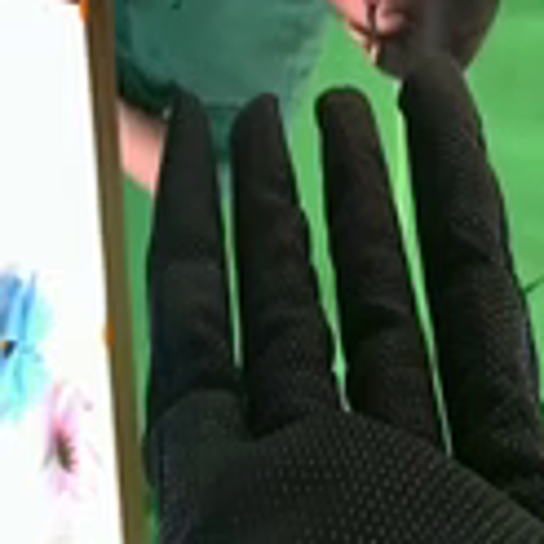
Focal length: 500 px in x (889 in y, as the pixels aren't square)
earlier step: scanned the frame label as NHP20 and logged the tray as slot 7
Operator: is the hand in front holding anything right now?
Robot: no, nothing visible
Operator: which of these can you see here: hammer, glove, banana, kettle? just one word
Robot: glove
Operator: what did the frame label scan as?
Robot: NHP20
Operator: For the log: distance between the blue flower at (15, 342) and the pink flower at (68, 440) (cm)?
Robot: 7.3
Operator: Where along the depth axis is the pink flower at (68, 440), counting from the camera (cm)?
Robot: 36.0
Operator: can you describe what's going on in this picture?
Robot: a hand in a black textured glove is held open with its fingers pointing up, in front of a bright green background. on the left there's a white surface with blue and pink flowers and a brownish edge. something dark green and a bit of skin show behind the fingers.
